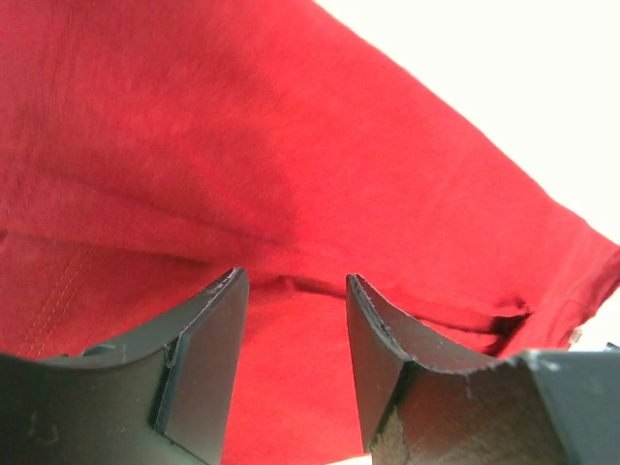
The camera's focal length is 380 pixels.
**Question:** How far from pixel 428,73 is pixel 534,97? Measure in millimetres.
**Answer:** 108

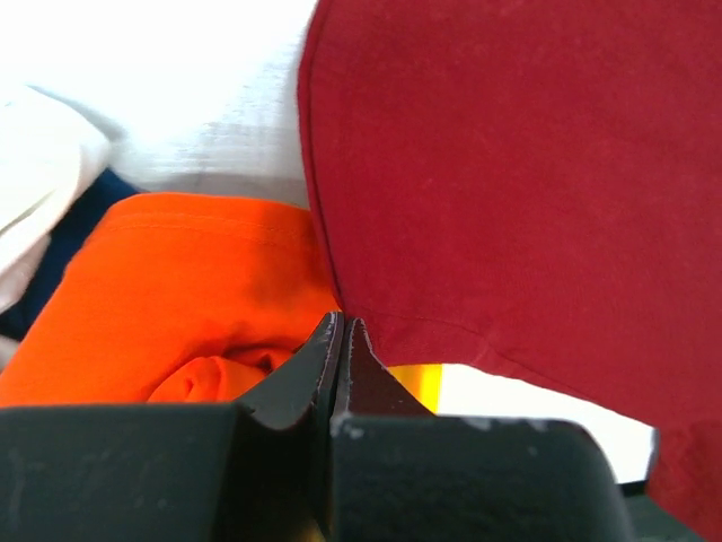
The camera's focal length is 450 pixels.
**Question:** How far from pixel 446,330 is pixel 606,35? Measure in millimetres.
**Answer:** 179

